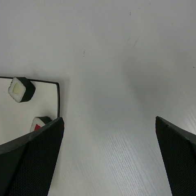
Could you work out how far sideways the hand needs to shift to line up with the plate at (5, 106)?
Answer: About 23.1cm to the left, I think.
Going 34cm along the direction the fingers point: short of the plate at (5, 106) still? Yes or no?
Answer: No.
